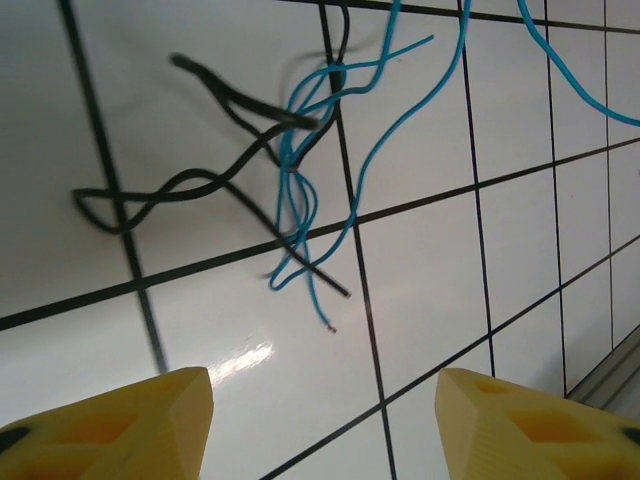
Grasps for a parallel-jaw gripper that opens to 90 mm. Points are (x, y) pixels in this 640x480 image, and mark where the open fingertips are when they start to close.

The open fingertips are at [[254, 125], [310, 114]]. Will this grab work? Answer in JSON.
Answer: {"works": false, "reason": "slips"}

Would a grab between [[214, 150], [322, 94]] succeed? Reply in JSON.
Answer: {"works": false, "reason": "slips"}

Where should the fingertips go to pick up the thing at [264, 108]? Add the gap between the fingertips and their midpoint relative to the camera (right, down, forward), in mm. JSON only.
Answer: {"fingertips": [[270, 190], [290, 57]], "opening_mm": 55, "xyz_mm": [-15, -48, 161]}

